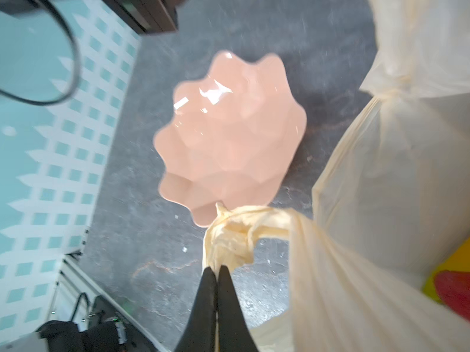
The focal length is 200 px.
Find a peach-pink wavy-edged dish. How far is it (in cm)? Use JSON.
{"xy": [230, 133], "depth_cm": 35.4}
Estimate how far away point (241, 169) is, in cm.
32.6
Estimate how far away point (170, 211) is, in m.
0.397
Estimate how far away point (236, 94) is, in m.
0.340
